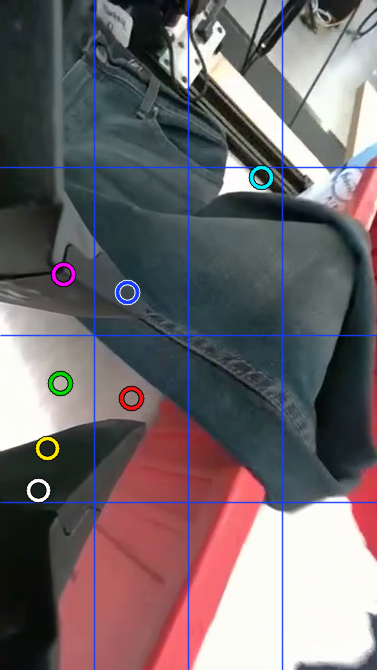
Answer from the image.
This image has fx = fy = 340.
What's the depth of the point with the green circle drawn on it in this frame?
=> 32.6 cm
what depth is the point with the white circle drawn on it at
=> 6.6 cm
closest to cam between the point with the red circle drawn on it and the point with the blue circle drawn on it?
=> the point with the blue circle drawn on it
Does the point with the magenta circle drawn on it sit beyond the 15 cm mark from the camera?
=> no
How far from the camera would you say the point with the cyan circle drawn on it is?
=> 56.7 cm
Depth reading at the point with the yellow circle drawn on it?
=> 8.5 cm
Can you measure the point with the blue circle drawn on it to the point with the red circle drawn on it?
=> 28.6 cm
